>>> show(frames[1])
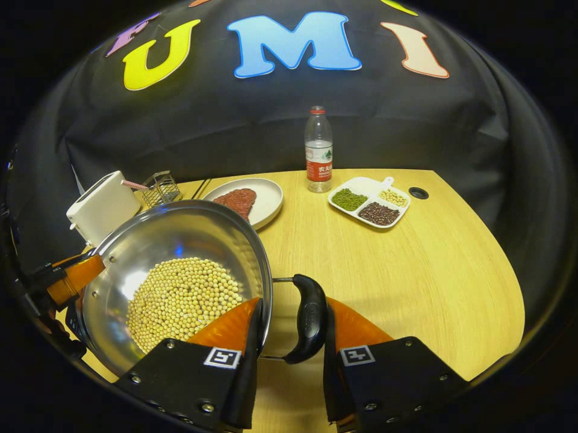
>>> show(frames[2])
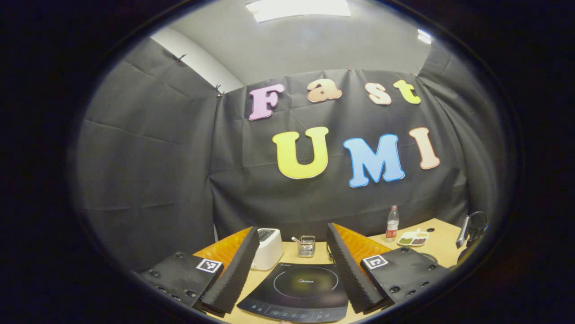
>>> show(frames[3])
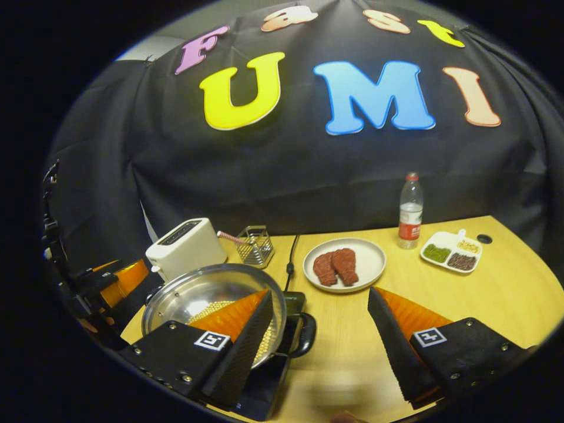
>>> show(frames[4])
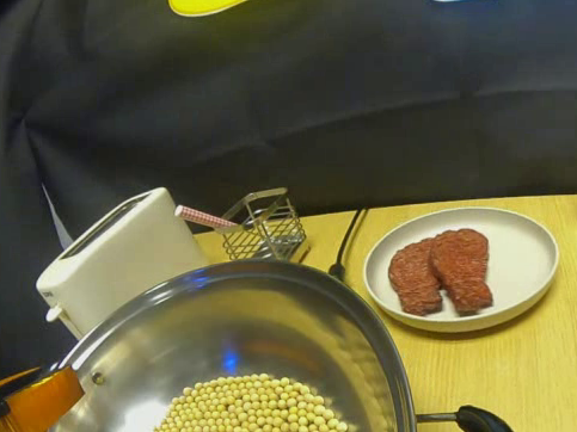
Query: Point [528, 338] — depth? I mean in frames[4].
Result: About 264 millimetres
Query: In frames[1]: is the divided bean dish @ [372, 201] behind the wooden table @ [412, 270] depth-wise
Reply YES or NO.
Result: YES
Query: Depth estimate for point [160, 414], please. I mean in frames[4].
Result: About 253 millimetres
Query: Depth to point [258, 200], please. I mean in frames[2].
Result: About 876 millimetres
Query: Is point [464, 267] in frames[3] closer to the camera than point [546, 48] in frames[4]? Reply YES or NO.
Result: YES
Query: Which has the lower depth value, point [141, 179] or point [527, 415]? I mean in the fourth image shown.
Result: Point [527, 415]
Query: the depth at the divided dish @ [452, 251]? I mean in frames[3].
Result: About 320 millimetres
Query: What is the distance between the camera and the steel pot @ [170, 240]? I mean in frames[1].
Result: About 236 millimetres
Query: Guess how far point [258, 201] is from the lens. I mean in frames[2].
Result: About 873 millimetres
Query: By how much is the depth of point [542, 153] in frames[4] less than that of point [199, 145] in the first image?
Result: 72 millimetres
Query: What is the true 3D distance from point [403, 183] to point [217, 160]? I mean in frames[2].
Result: About 1292 millimetres
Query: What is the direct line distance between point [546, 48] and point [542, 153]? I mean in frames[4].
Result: About 179 millimetres
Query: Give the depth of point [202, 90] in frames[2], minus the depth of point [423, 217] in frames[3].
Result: 490 millimetres
